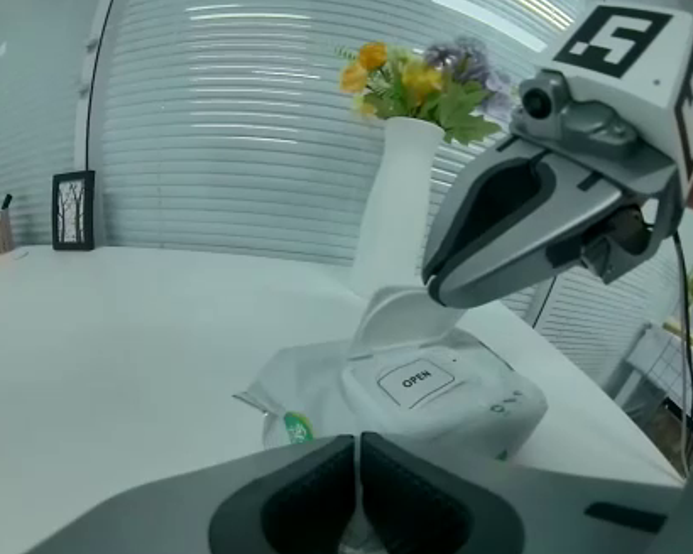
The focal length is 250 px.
Work out how far the soft white wet wipes pack at pixel (413, 399) is from the camera's viewpoint. Measure in mm. 114 millimeters
From where this photo was taken, how far away is the point at (524, 122)? Measure in mm. 125 millimeters
